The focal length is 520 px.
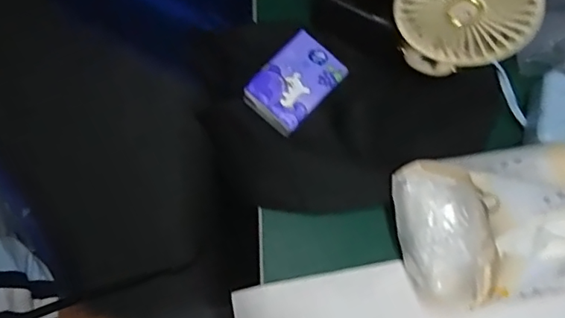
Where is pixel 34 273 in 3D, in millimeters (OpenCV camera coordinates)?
(-192, 89, 390)

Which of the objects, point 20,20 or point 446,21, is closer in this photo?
point 446,21

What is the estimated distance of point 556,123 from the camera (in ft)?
1.48

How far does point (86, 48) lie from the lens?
1346 millimetres

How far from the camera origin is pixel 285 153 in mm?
954

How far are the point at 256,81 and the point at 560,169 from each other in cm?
24.4

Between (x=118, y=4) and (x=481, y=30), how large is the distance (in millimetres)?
1032

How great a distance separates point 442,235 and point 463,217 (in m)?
0.02

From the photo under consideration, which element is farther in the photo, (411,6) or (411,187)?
(411,187)

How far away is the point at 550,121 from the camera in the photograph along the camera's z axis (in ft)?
1.47

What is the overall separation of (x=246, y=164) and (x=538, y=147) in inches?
23.19

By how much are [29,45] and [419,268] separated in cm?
126.9

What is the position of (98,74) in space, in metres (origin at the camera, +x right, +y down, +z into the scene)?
(-0.421, -0.195, 1.167)

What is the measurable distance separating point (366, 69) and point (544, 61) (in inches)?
17.29

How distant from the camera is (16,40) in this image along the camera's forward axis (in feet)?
4.33

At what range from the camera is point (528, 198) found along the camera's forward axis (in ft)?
1.18

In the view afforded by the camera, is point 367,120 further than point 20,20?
No

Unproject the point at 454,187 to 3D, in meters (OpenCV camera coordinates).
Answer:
(0.126, 0.021, 0.400)

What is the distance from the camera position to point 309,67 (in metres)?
0.44

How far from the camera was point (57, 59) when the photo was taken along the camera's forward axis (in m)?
1.37

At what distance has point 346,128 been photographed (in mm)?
924

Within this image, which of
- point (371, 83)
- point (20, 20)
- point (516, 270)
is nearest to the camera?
point (516, 270)

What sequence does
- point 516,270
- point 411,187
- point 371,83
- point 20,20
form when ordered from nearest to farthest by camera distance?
point 516,270
point 411,187
point 371,83
point 20,20
